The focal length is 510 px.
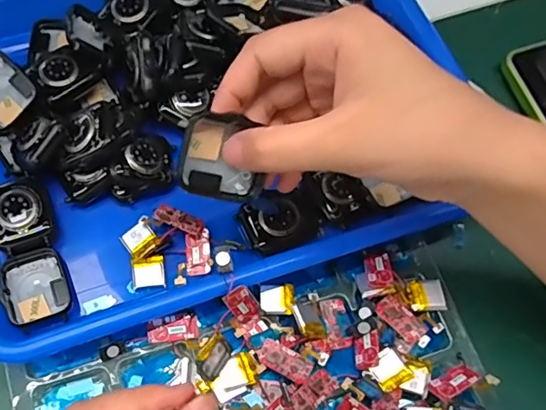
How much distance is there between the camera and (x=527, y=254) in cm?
26.9

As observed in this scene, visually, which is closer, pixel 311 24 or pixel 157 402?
pixel 157 402

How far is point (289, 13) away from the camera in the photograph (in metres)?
0.344

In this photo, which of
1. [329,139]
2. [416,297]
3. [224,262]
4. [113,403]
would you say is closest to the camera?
[113,403]

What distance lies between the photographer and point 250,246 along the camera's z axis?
0.304 m

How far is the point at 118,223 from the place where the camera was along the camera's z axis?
30.6 cm

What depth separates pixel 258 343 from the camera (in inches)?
10.98

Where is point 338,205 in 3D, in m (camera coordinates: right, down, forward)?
(0.038, 0.002, 0.319)

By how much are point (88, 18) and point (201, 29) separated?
0.255 ft

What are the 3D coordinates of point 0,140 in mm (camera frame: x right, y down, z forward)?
(-170, -40, 304)

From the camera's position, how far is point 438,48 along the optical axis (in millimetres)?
364

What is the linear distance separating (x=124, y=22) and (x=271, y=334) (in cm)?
21.9

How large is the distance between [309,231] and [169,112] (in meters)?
0.114

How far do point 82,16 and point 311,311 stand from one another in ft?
0.790

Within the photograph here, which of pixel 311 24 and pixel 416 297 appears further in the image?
pixel 416 297

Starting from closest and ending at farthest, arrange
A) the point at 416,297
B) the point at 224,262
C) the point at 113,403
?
1. the point at 113,403
2. the point at 224,262
3. the point at 416,297

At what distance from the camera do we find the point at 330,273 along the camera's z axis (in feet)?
1.042

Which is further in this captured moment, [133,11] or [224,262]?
[133,11]

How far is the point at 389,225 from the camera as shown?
31.1cm

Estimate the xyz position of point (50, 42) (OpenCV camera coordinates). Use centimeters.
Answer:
(-15.2, -10.9, 34.5)

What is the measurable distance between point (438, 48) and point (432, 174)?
175mm

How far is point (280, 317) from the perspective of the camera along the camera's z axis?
295 mm

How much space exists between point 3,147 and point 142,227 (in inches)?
4.09
